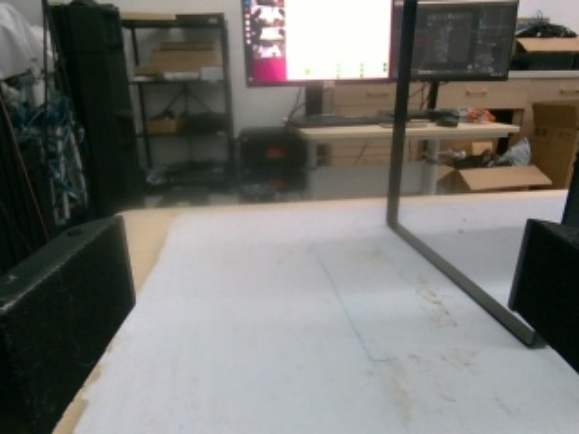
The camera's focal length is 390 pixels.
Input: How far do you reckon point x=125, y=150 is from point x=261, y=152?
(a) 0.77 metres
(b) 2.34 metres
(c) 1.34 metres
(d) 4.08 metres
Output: a
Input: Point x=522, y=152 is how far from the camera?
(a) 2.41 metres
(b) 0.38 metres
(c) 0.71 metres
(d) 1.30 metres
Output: a
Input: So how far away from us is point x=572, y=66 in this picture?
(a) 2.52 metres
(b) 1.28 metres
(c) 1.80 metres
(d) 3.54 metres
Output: a
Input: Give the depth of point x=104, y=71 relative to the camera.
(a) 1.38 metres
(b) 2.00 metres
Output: b
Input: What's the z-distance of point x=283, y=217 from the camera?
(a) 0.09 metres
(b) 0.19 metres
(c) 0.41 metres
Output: c
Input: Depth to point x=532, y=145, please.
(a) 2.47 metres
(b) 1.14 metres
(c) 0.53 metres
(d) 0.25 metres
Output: a
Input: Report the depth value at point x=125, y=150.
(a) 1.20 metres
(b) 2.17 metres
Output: b
